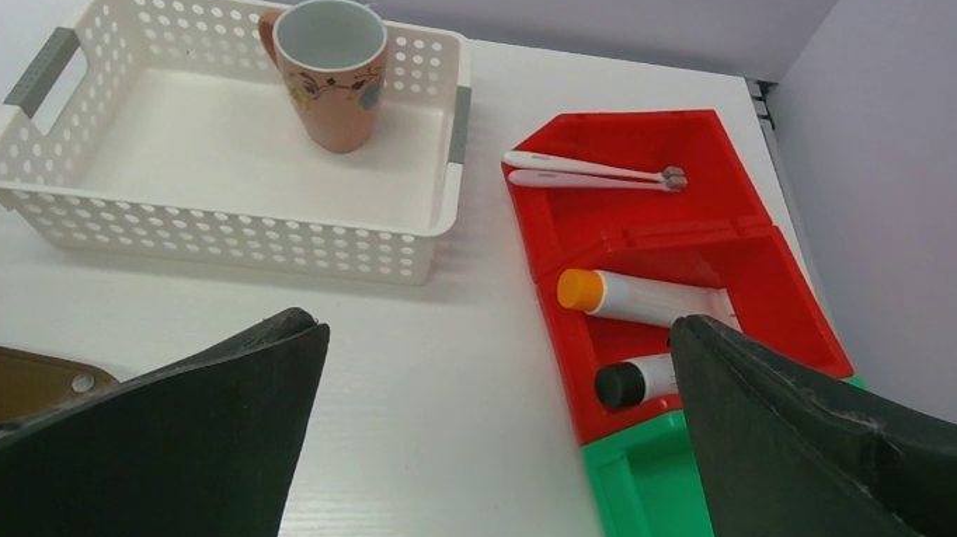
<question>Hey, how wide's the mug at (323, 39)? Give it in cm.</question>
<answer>approx. 8.2 centimetres</answer>
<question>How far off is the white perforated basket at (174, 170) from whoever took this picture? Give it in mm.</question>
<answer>approx. 476 millimetres</answer>
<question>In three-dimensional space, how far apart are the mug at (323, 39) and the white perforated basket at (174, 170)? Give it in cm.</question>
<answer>approx. 15.8 centimetres</answer>
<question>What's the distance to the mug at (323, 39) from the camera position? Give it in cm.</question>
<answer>approx. 46.0 centimetres</answer>
